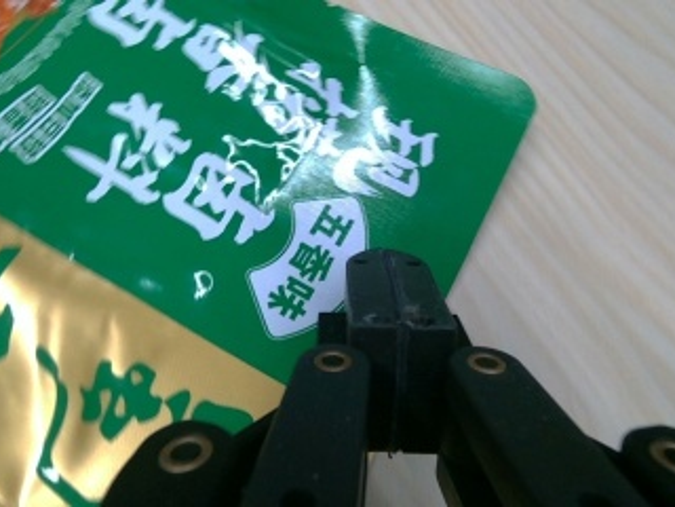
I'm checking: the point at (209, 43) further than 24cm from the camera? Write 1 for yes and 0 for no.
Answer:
0
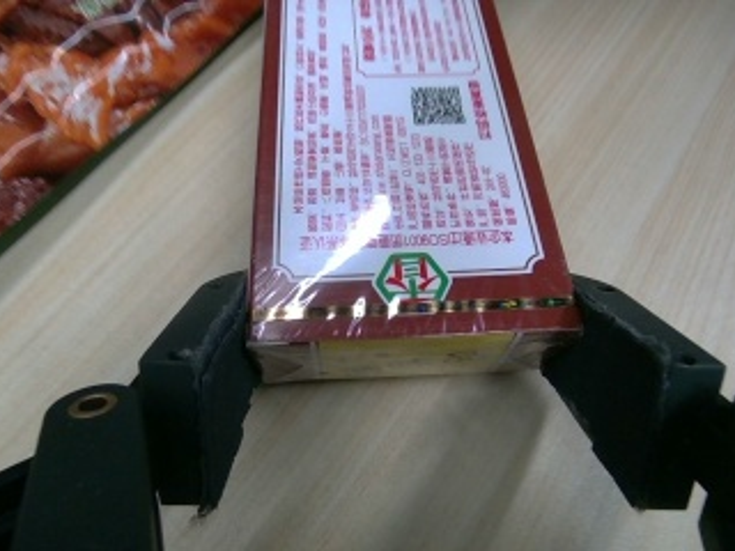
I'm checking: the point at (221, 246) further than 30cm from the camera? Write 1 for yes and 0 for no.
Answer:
0
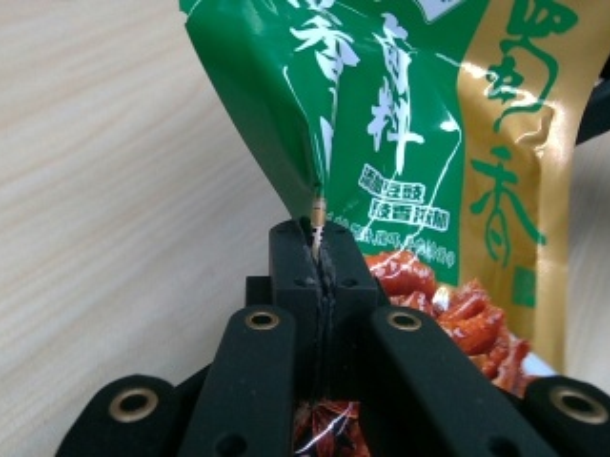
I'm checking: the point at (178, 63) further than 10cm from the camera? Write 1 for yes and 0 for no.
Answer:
1
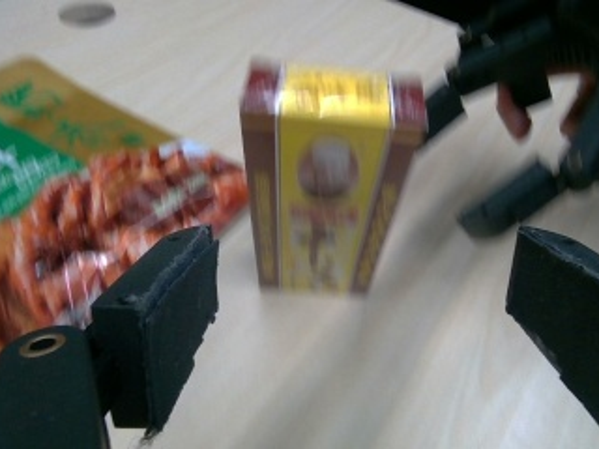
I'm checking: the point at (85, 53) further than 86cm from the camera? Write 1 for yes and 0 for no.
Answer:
0
